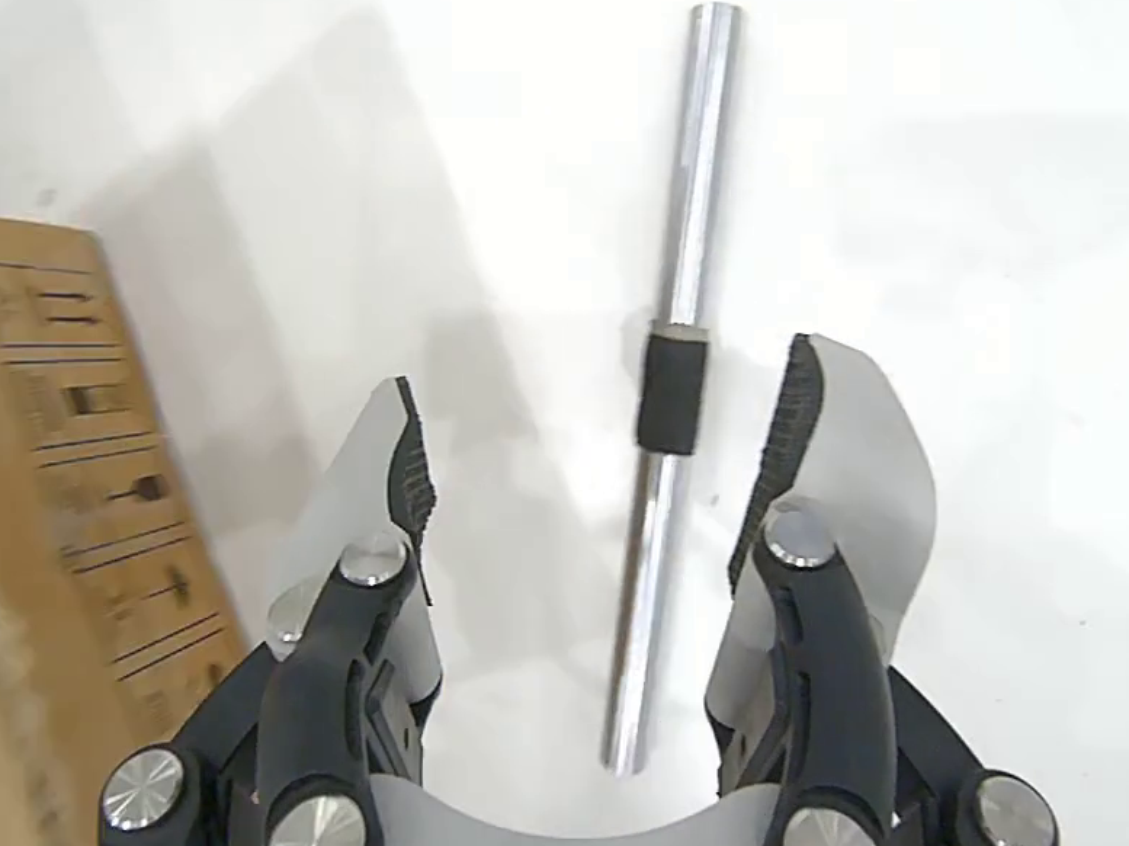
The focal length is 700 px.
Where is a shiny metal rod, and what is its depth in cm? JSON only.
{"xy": [679, 330], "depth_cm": 19.1}
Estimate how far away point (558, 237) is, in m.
0.216
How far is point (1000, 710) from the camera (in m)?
0.187
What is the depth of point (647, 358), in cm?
19.5
